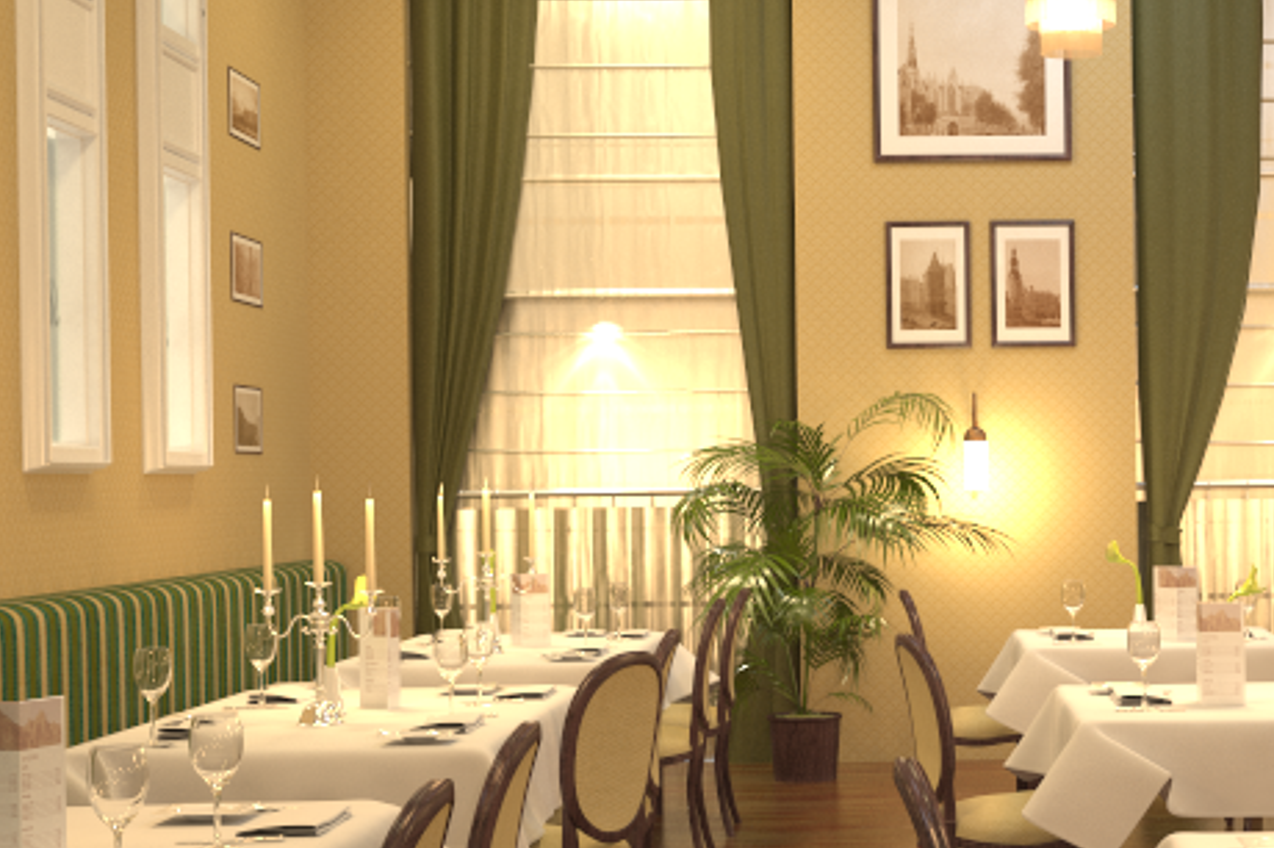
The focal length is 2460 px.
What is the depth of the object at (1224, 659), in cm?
657.7
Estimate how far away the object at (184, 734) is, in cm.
611.1
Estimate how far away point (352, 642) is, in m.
6.535
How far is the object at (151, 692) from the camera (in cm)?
589.2
